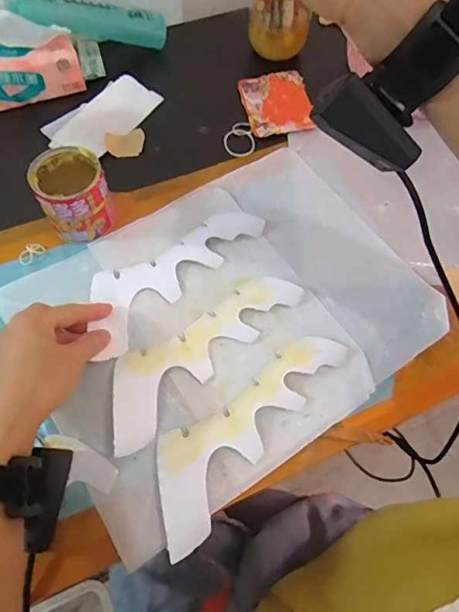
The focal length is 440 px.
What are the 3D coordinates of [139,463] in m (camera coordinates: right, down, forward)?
(-0.072, 0.127, 0.359)

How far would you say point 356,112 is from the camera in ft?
0.89

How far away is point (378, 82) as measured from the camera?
269 mm

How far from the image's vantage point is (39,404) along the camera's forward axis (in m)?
0.31

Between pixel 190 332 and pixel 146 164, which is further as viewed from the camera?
pixel 146 164

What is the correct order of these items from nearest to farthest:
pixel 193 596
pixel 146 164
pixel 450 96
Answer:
pixel 450 96 < pixel 193 596 < pixel 146 164

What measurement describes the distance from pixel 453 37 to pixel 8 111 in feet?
1.62

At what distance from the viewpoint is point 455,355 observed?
16.04 inches

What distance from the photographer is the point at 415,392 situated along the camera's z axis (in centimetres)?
39.2

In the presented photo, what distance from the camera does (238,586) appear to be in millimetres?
447

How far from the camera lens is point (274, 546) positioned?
0.48 meters

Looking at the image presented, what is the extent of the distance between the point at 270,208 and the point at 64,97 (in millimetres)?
297

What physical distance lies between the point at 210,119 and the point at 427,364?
37.3 cm

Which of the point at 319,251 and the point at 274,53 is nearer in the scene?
the point at 319,251

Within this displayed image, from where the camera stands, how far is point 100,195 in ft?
1.37

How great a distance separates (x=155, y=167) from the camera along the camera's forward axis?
509 millimetres

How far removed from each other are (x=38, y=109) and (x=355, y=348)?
0.47 metres

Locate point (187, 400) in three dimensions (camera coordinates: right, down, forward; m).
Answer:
(-0.036, 0.081, 0.382)

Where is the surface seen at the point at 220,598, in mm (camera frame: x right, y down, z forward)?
(-9, 292, 444)

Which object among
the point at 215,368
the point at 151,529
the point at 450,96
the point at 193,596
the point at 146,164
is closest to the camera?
the point at 450,96

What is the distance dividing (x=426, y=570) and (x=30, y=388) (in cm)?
28.6

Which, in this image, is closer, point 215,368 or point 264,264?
point 215,368

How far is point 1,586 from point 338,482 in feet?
2.89
